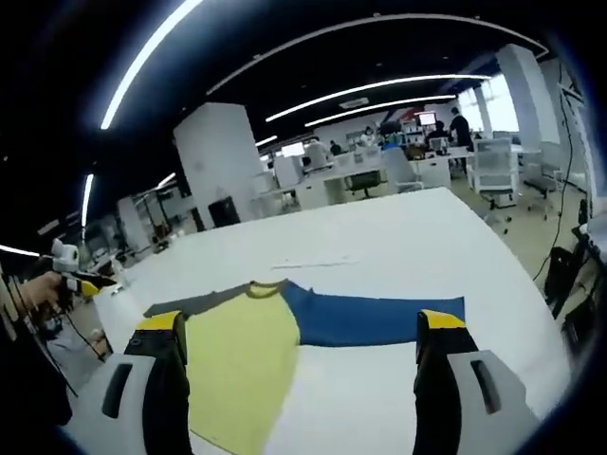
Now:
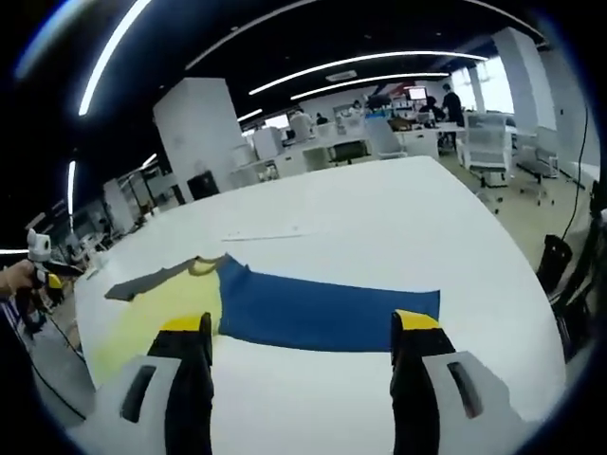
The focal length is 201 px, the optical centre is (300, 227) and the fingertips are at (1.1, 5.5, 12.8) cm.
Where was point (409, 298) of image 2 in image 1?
[438, 304]
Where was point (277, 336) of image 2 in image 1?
[346, 343]
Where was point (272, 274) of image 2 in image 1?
[334, 294]
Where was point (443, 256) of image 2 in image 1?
[462, 274]
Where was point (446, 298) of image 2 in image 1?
[468, 305]
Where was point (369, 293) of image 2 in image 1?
[411, 303]
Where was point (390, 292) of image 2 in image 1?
[426, 301]
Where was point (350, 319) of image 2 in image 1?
[400, 323]
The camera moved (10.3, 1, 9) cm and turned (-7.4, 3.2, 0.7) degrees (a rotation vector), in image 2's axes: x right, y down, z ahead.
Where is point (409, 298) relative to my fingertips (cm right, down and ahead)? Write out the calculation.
Match in image 1: (438, 304)
Lens distortion: too large to triangulate
Depth by eye ≈ 22.6 cm
Right of the camera ≈ 14.4 cm
Down from the camera ≈ 9.4 cm
From the fingertips = (right, down, depth) − fingertips = (14.4, 9.4, 22.6) − (1.1, 5.5, 12.8) = (13.3, 3.9, 9.8) cm
Between the fingers? no
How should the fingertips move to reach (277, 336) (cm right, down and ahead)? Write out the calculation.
Match in image 1: (346, 343)
Lens distortion: too large to triangulate
Depth by eye ≈ 23.7 cm
Right of the camera ≈ -3.1 cm
Down from the camera ≈ 14.5 cm
From the fingertips = (right, down, depth) − fingertips = (-3.1, 14.5, 23.7) − (1.1, 5.5, 12.8) = (-4.2, 9.0, 10.9) cm
Between the fingers? no
